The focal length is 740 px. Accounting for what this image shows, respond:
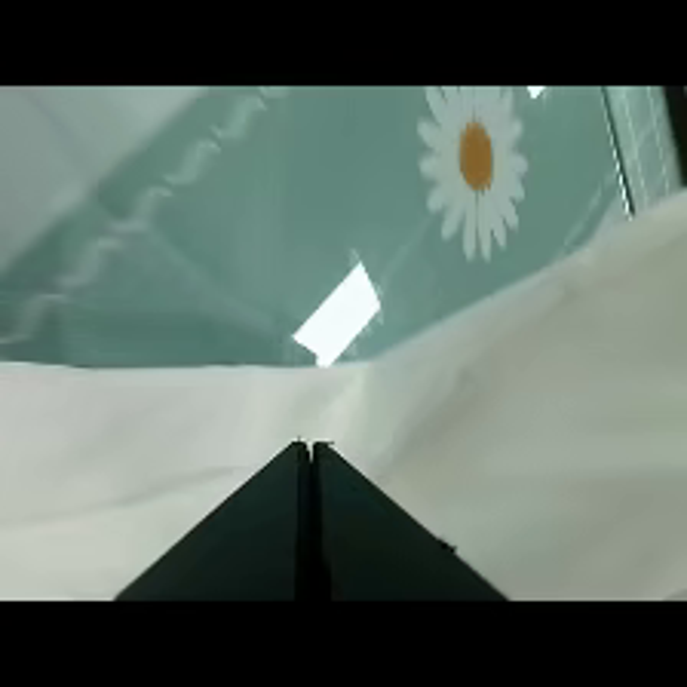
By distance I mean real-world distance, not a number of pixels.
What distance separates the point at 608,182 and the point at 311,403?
37.5 cm

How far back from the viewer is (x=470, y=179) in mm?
477

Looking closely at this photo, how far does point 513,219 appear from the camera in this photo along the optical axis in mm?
516

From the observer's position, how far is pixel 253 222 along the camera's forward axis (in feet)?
1.166

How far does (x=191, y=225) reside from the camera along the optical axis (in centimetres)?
33.2

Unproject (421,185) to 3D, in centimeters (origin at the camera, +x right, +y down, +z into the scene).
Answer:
(6.1, -10.2, 44.2)

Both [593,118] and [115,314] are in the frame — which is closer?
[115,314]

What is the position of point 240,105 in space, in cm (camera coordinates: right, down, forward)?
(-3.7, -11.7, 34.3)

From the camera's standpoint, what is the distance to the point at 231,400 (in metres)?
0.356

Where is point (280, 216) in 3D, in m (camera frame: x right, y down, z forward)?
(-0.020, -0.069, 0.367)

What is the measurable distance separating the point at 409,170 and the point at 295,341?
0.132m

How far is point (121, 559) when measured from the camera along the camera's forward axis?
0.322m

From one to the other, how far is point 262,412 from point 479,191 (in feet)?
0.735

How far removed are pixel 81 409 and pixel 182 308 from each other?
63mm

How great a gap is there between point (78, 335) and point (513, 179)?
1.100 feet

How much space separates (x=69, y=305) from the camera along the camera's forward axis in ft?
0.973

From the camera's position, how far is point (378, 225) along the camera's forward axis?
1.374 feet

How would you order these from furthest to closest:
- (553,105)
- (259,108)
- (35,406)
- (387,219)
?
(553,105)
(387,219)
(259,108)
(35,406)

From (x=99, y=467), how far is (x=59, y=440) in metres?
0.021

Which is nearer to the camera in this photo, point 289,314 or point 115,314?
point 115,314

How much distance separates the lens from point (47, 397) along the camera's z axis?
29.6 cm

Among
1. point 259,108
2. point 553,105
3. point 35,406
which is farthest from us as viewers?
point 553,105

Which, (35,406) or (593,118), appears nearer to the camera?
(35,406)
